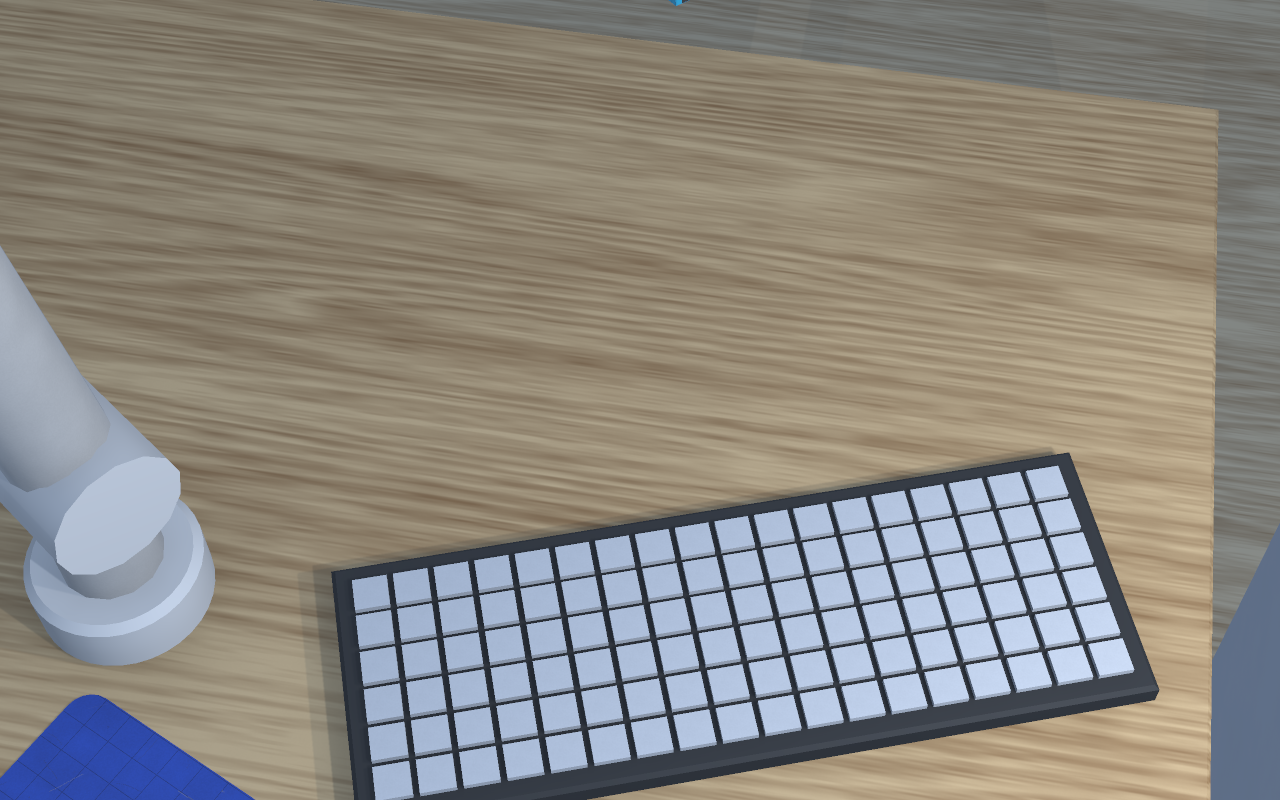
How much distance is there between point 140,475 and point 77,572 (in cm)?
5.1

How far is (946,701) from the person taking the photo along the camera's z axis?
84.0cm

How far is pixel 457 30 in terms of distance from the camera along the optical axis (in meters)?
1.115

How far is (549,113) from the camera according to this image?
1.075 meters

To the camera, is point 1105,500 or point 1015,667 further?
point 1105,500

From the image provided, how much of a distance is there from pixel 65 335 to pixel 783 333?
372 millimetres

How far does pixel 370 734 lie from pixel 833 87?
0.469 m

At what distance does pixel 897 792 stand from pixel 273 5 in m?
0.601

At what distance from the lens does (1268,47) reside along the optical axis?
2.220m

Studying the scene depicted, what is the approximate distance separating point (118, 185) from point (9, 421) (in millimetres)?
341

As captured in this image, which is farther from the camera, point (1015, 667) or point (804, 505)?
point (804, 505)

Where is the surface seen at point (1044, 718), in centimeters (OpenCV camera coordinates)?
(18.1, 14.2, 85.0)

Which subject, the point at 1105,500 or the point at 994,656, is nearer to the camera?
the point at 994,656

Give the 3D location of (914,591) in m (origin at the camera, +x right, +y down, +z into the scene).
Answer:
(0.126, 0.088, 0.873)

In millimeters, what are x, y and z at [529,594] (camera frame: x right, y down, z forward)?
(-51, 89, 874)

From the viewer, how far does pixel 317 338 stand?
98.3 centimetres

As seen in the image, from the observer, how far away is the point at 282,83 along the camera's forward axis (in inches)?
42.97

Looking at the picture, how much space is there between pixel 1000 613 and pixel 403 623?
0.891ft

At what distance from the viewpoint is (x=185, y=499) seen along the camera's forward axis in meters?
0.927

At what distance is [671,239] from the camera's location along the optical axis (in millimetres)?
1020

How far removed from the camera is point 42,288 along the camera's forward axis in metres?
1.005
